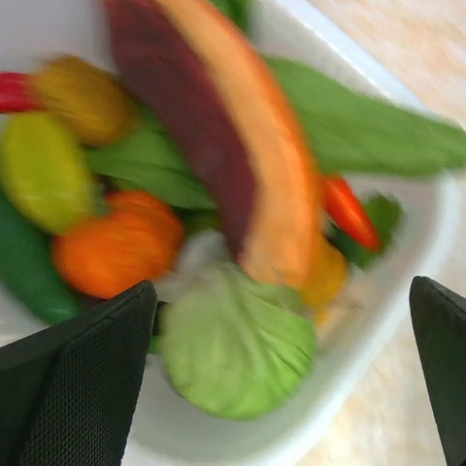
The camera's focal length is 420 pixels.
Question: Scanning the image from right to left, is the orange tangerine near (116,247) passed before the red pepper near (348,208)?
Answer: no

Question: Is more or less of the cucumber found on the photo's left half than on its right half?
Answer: more

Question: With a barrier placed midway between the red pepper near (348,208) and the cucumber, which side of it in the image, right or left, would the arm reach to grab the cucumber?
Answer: left

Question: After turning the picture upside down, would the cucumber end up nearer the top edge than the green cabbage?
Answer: no

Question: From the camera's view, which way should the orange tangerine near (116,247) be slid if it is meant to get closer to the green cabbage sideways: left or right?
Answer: right

